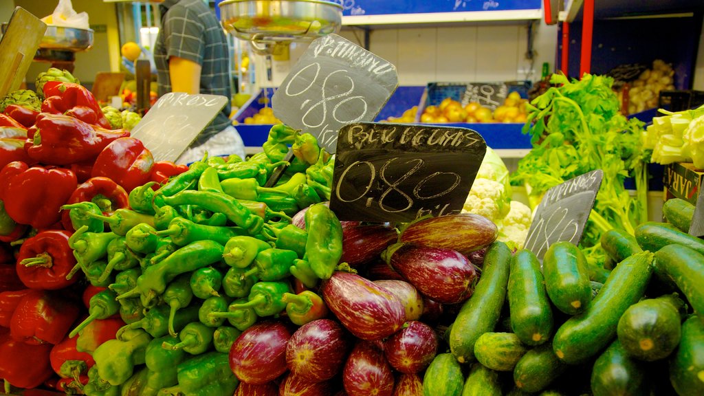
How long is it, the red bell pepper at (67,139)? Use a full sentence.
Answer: Physically, the red bell pepper at (67,139) is about 6.5 in in length.
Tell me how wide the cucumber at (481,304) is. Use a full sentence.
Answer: For the cucumber at (481,304), the width is 1.8 in.
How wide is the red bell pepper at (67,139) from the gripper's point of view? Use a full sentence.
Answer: The red bell pepper at (67,139) measures 3.0 in across.
